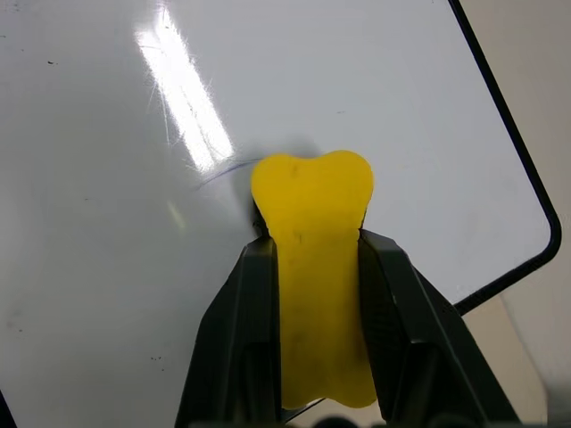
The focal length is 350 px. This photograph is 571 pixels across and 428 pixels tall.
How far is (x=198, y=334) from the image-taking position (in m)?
0.07

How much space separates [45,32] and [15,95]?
0.065ft

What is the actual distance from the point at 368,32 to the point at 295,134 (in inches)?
1.77

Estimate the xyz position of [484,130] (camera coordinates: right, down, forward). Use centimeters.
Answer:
(7.3, -3.0, 12.4)

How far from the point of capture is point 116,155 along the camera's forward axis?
0.325 feet

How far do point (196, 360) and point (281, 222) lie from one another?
0.04m

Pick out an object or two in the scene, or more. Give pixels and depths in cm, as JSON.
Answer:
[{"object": "eraser", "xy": [313, 267], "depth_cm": 9.2}]

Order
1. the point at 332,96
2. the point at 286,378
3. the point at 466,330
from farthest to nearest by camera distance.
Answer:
the point at 332,96, the point at 286,378, the point at 466,330

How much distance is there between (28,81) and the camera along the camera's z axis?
0.10 m

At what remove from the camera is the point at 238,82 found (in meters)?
0.11

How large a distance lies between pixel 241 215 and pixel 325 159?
0.03 m

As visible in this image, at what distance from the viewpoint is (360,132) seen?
117mm

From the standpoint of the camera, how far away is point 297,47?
0.11 meters

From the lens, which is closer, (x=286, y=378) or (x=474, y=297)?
(x=286, y=378)

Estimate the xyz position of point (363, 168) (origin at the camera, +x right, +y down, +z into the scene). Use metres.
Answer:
(0.024, -0.013, 0.100)

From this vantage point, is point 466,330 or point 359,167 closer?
point 466,330

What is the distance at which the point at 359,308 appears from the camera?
90mm

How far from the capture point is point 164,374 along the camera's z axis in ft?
0.31
